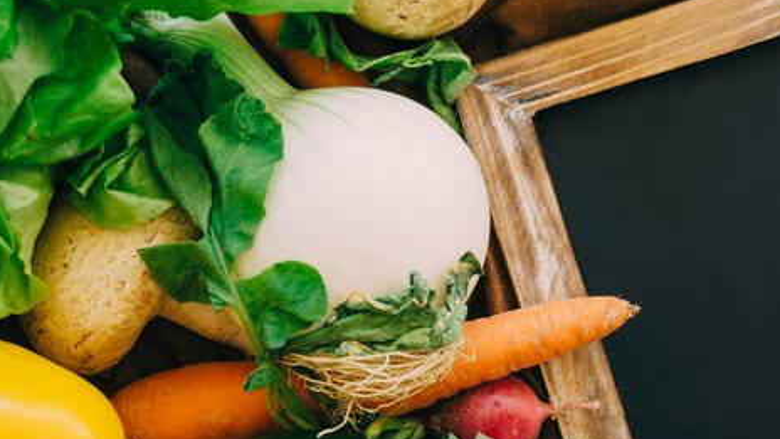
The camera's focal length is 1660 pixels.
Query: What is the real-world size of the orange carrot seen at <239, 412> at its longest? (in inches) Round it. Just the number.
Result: 7
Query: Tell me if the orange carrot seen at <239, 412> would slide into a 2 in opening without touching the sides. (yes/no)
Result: Yes.
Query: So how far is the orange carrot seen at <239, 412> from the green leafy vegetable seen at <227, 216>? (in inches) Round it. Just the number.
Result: 3
